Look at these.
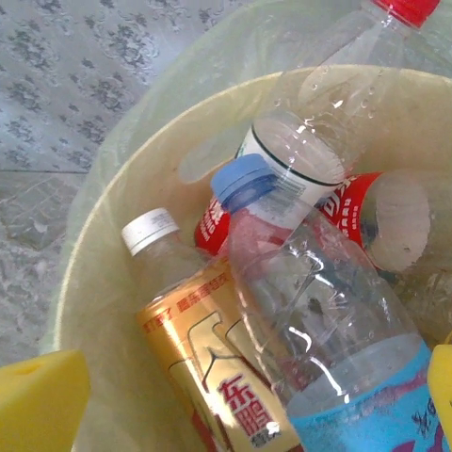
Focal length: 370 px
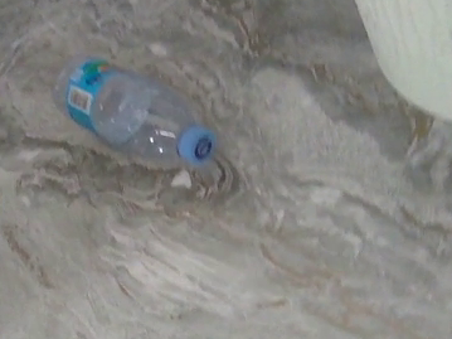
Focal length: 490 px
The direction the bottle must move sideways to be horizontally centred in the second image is right.
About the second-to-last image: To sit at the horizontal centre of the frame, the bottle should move left.
